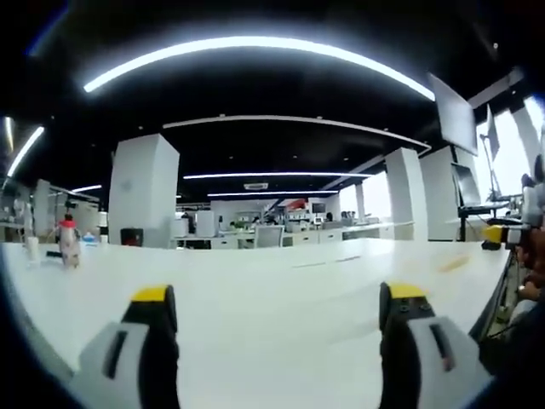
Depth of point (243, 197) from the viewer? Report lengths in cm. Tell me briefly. Seen from the camera, point (243, 197) lies at a depth of 546.4 cm.
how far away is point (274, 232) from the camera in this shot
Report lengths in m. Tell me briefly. Measured from the camera, point (274, 232) is 2.431 m away.
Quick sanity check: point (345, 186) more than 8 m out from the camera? No
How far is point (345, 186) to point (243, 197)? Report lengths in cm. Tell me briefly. distance from point (345, 186) to point (243, 197) is roughly 341.5 cm
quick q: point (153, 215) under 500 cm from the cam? Yes
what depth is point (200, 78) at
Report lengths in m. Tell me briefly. Point (200, 78) appears at a camera distance of 1.752 m.
